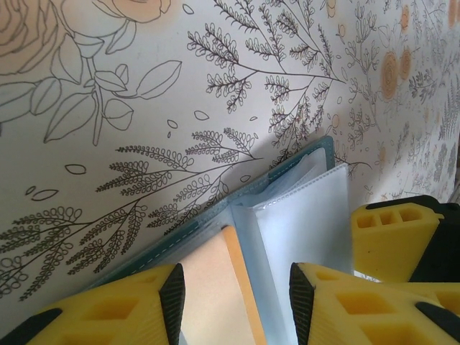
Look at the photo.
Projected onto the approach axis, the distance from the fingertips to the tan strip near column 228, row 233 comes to 1 inch.
